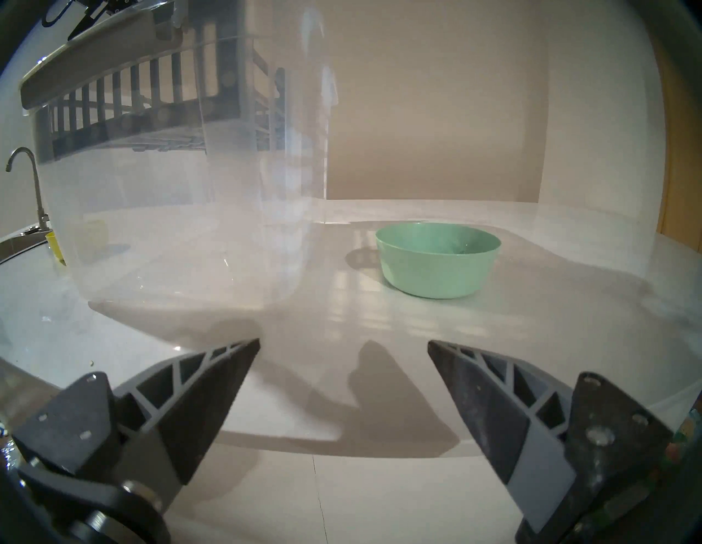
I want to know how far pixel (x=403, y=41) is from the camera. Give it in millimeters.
919 mm.
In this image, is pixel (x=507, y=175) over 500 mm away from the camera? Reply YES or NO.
YES.
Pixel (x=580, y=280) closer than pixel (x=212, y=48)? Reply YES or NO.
NO.
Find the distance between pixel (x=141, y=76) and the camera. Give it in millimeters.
139 mm.
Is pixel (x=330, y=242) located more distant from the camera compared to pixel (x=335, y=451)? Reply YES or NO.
YES.
